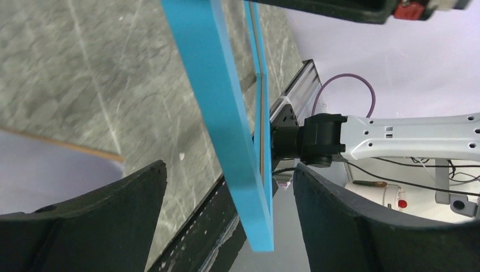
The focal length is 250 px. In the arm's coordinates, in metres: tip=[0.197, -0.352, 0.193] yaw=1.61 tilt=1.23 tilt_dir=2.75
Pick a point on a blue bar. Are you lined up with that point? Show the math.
Blue bar: at (195, 18)
Going straight down, the gripper lands at: (229, 166)
Offset right in the image ~ -0.054 m
Offset up in the image ~ 0.058 m
Image right, in the arm's axes = (cos(yaw), sin(yaw)) = (cos(1.61), sin(1.61)) = (-0.039, 0.999)
Image up, in the arm's axes = (-sin(yaw), cos(yaw)) = (-0.999, -0.039)
Move = offset right * image right + offset up * image up = -0.054 * (-0.039, 0.999) + 0.058 * (-0.999, -0.039) = (-0.056, -0.056) m
New position = tip + move = (0.197, -0.352) + (-0.056, -0.056) = (0.141, -0.408) m
Distance to move = sqrt((-0.056)**2 + (-0.056)**2) = 0.079 m
Lined up (within 0.02 m)? 0.079 >= 0.02, so no
